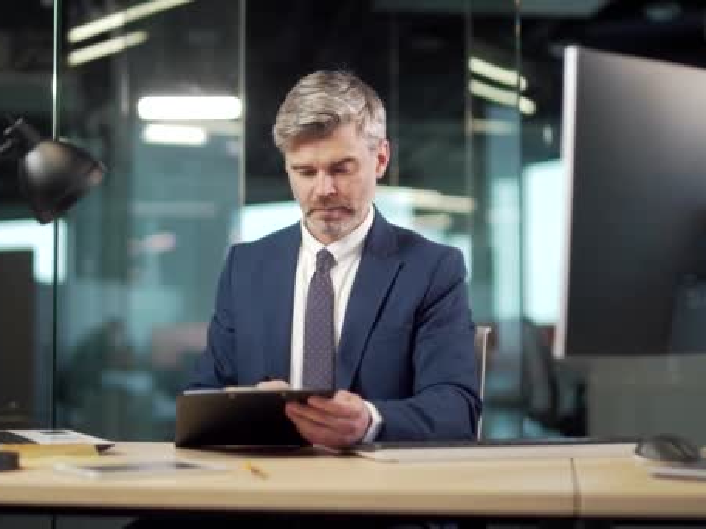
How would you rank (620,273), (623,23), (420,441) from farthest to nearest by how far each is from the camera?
(623,23) > (420,441) > (620,273)

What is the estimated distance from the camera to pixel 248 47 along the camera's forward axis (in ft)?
16.4

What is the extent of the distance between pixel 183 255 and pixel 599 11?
148 inches

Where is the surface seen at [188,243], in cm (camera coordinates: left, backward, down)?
(72, -545, -9)

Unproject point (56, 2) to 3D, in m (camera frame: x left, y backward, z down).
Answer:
(0.94, -3.97, -0.84)

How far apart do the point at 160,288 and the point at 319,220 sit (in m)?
3.04

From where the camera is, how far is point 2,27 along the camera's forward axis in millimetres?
4621

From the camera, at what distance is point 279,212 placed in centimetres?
506

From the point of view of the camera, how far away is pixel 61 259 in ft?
17.2

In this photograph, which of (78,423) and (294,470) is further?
(78,423)

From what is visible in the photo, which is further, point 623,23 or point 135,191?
point 623,23

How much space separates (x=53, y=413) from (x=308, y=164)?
1.81m

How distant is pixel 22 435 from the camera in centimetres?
230

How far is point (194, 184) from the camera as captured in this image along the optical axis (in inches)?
207

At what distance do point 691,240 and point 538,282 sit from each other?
419 cm

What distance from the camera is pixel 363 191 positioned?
101 inches

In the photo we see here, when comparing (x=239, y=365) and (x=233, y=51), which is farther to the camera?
(x=233, y=51)

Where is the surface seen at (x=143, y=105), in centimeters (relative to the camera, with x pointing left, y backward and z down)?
(87, -518, -66)

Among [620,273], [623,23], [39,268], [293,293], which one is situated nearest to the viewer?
[620,273]

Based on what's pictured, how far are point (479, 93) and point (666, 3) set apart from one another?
3.18 m

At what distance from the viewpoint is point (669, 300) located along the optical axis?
1748 mm

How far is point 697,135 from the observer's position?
5.71 feet

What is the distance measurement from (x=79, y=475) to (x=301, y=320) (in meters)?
0.85
